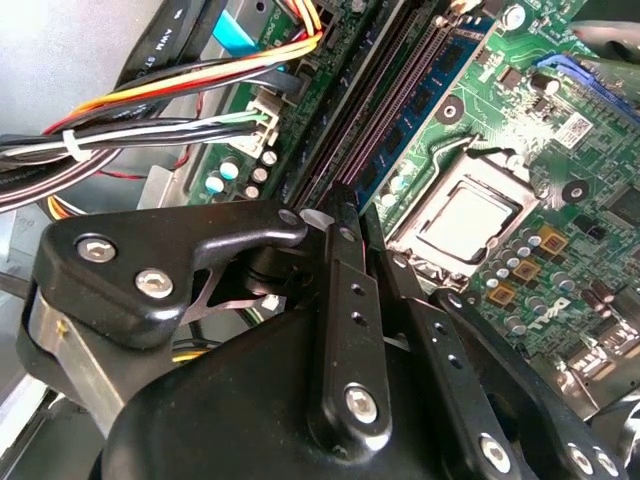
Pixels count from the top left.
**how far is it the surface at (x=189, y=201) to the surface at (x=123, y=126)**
roughly 7.5 centimetres

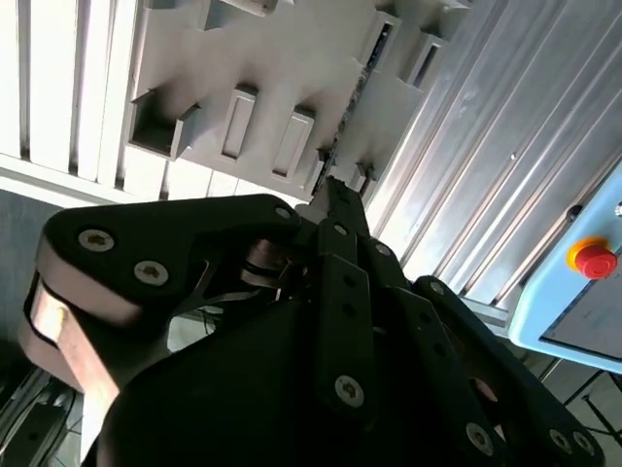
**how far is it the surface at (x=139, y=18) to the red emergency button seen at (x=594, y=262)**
roughly 41.0 centimetres

